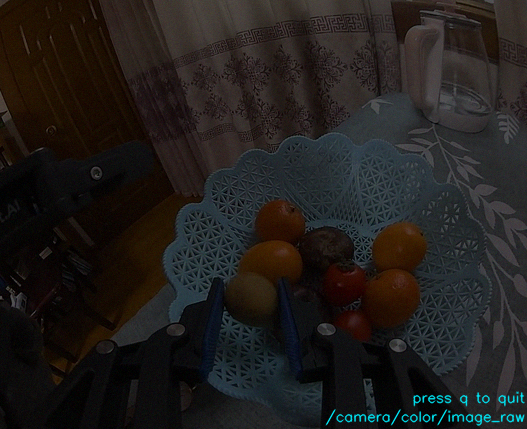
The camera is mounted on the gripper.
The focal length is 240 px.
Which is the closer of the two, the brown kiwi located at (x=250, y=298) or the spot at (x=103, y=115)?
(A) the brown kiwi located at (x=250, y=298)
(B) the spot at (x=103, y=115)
(A) the brown kiwi located at (x=250, y=298)
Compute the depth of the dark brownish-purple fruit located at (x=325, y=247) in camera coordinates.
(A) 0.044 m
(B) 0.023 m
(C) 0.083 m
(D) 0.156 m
(D) 0.156 m
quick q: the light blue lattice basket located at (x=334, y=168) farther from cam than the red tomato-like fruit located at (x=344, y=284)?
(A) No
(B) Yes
(B) Yes
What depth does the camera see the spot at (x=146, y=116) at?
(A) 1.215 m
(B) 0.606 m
(A) 1.215 m
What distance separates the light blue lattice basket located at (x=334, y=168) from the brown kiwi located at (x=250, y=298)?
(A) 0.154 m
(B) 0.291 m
(A) 0.154 m
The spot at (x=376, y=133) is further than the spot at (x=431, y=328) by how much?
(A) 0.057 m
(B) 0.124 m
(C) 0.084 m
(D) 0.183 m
(D) 0.183 m
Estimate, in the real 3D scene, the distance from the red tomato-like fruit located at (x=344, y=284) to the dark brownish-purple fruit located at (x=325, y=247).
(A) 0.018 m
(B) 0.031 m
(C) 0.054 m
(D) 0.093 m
(B) 0.031 m
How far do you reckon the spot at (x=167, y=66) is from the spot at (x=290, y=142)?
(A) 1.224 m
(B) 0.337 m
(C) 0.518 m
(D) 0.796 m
(A) 1.224 m
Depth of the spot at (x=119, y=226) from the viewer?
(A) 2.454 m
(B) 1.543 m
(B) 1.543 m
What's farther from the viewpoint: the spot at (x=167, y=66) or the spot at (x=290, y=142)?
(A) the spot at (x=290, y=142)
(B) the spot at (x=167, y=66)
(B) the spot at (x=167, y=66)
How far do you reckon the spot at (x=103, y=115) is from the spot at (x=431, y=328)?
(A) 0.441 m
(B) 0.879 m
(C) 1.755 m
(C) 1.755 m
